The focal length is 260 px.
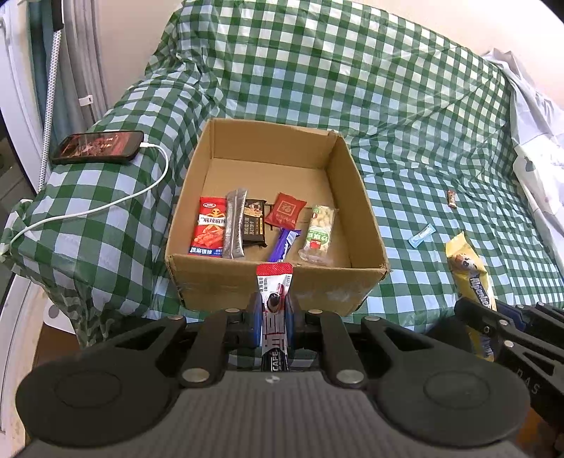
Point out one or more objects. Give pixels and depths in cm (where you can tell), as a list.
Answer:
- white charging cable (106, 205)
- black phone (96, 147): 32.4 cm
- open cardboard box (197, 225): 41.9 cm
- yellow packet (471, 271)

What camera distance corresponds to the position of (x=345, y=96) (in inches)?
26.22

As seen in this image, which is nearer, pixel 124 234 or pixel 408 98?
pixel 124 234

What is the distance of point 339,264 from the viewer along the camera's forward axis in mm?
419

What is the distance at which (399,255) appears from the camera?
1.596 feet

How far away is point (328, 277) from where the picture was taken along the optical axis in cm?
31.0

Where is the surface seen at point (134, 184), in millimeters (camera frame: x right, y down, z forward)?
(-205, -75, 341)

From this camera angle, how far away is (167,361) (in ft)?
0.225

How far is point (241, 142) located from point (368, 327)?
1.671 feet

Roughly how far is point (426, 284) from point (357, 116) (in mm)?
510

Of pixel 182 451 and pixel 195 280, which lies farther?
pixel 195 280

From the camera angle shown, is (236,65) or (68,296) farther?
(236,65)

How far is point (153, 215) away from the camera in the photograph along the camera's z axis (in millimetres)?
395

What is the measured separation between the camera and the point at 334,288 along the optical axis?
1.078 feet

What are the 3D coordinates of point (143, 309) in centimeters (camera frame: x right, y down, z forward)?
(-19.1, 10.7, 34.0)

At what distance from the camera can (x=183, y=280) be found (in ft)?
1.009

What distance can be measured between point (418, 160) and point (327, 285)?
64.0 centimetres

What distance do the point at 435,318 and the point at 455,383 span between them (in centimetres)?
44.6
